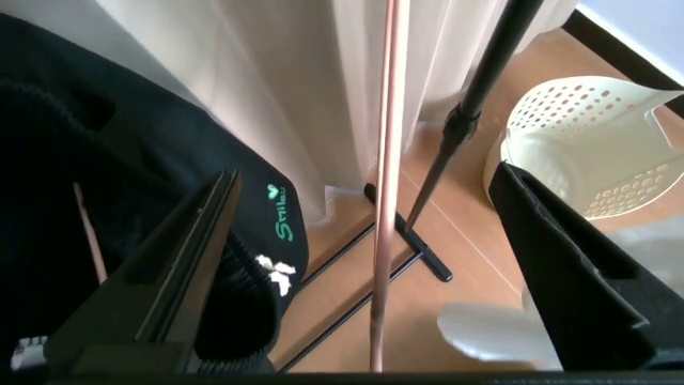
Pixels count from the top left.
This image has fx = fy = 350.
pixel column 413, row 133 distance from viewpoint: 115.9 centimetres
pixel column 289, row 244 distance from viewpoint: 52.4 centimetres
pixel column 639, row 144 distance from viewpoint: 92.4 centimetres
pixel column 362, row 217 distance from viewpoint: 119.5 centimetres
